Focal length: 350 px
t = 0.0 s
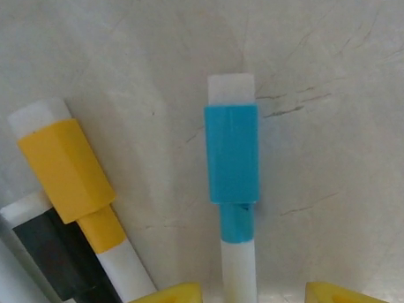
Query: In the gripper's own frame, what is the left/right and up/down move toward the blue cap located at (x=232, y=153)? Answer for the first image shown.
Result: left by 0.5 cm, up by 4.2 cm
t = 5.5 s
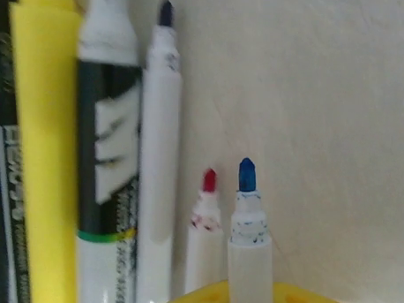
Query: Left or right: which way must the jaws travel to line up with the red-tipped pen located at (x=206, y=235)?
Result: left
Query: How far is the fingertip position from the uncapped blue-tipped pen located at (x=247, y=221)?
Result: about 3.5 cm
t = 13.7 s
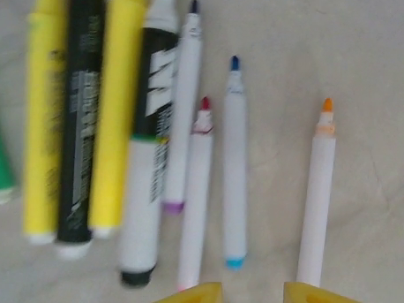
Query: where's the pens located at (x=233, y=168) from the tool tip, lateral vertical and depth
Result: left by 0.8 cm, up by 0.9 cm, forward by 6.3 cm
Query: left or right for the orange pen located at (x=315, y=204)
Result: right
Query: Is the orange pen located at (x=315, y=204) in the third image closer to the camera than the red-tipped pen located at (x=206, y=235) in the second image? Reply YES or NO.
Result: NO
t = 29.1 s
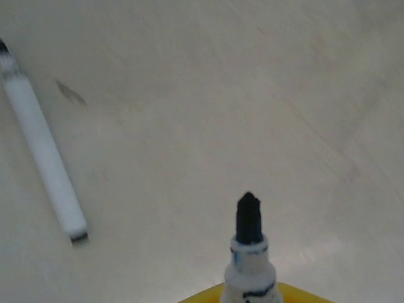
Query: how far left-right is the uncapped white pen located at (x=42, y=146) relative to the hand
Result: left by 8.8 cm
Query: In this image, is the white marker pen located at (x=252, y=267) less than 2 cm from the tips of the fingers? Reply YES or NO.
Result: NO
